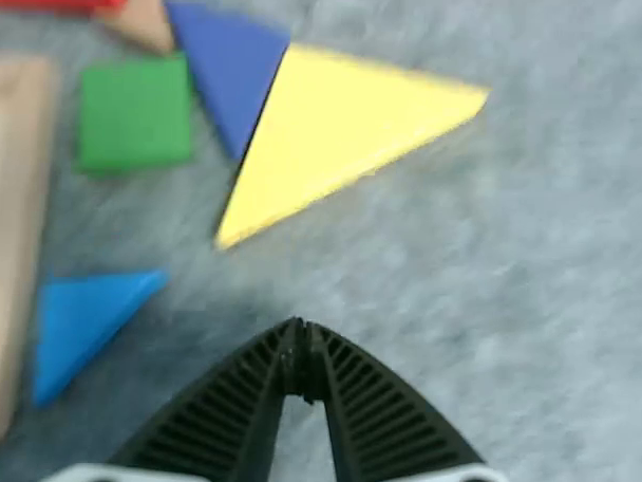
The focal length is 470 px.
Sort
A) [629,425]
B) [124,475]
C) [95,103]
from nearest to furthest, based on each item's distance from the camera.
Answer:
1. [124,475]
2. [629,425]
3. [95,103]

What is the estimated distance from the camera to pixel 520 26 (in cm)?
17.3

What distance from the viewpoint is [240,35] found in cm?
16.5

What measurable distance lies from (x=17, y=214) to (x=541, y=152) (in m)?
0.174

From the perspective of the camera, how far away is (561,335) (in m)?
0.146

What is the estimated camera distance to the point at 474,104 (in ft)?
0.518

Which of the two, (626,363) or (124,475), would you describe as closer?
(124,475)

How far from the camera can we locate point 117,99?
0.161 meters

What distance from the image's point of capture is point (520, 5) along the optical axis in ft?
0.575

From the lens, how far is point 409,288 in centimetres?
15.2

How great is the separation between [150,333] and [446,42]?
14.3 cm

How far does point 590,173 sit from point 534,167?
0.061ft

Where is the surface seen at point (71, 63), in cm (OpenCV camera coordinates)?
(-9.0, -6.4, 17.7)

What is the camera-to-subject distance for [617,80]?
167mm

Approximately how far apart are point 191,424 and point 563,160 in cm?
14.2

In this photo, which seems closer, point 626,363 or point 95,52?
point 626,363

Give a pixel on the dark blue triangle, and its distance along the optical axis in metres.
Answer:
(232, 69), 0.162 metres

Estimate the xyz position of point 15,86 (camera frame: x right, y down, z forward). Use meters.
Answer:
(-0.103, -0.052, 0.164)

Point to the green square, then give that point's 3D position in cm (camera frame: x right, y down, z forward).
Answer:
(134, 111), at (-6.1, -4.3, 16.0)

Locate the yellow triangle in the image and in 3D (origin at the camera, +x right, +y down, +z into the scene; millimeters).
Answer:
(335, 148), at (5, -30, 155)
